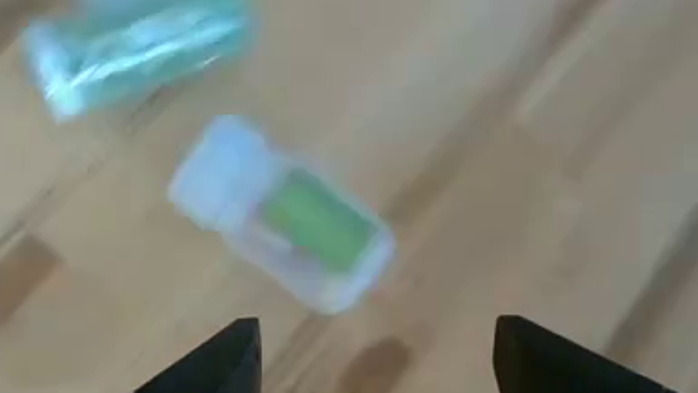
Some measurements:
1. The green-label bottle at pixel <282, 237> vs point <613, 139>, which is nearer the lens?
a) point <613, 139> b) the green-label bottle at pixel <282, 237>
b)
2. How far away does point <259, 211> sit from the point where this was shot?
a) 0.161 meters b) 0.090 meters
a)
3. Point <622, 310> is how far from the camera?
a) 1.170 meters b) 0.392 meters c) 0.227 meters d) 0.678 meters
c)
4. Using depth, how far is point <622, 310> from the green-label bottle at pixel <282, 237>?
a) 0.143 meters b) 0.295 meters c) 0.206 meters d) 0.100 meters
a)
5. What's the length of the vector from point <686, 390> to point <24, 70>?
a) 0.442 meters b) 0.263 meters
b)
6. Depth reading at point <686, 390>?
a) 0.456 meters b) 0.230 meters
b)
